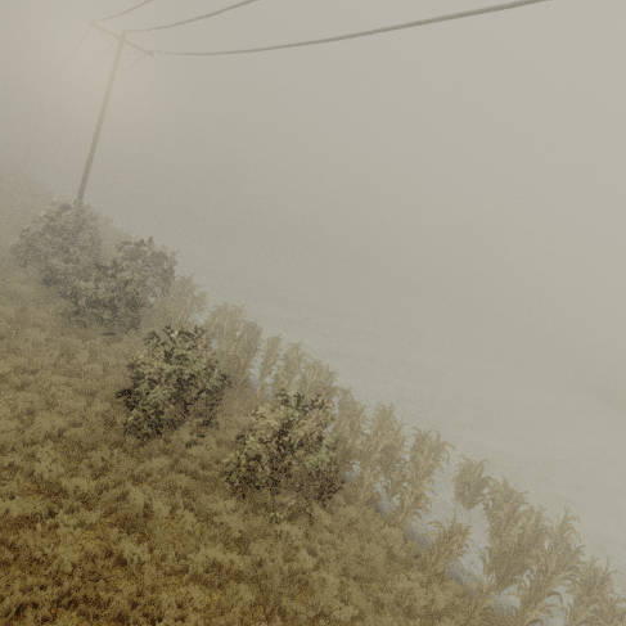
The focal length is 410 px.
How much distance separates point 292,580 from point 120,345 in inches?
389

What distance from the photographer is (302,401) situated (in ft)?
35.8

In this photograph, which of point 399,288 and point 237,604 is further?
point 399,288

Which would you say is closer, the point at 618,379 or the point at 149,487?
the point at 149,487

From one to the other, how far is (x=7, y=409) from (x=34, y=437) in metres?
1.56

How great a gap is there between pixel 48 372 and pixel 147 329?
4912 millimetres

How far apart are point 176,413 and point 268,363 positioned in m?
5.41

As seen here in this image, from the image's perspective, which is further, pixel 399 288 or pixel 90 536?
pixel 399 288

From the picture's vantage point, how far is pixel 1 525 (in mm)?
7222

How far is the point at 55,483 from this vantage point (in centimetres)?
836

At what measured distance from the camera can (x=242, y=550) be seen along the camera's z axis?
28.9 ft

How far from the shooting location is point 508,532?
11.5m

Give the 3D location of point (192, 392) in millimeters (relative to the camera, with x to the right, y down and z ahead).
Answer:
(-3205, 2086, 10832)

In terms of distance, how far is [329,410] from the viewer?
10.8 m

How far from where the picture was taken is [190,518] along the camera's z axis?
8.65 metres

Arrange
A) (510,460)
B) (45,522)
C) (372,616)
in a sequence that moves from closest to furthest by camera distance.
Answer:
(45,522) < (372,616) < (510,460)

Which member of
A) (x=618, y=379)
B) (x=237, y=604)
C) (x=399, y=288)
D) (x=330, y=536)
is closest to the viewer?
(x=237, y=604)
